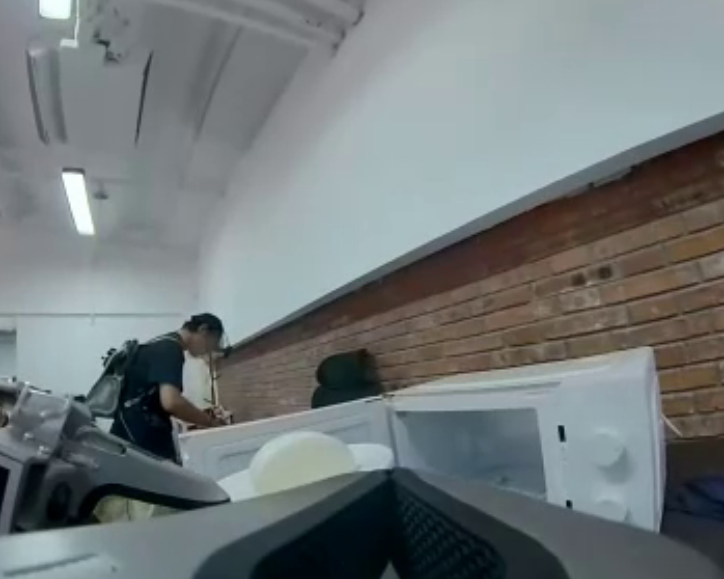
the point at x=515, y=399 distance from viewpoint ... 0.38 metres
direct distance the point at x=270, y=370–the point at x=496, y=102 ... 2.29 metres
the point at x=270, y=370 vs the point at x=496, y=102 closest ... the point at x=496, y=102
